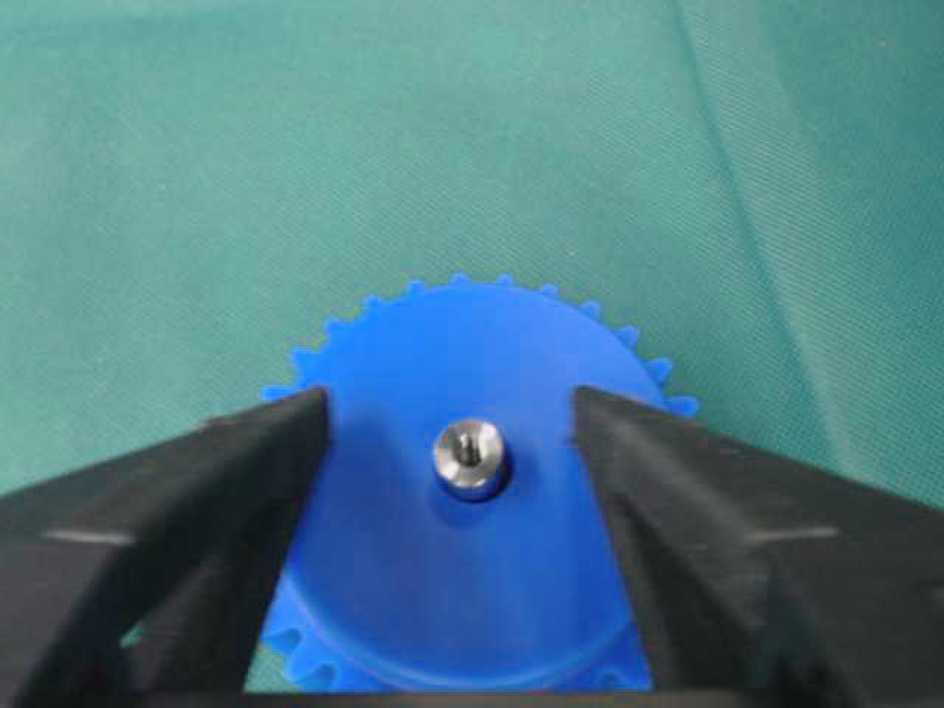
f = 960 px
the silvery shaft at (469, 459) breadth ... 1.1 cm.
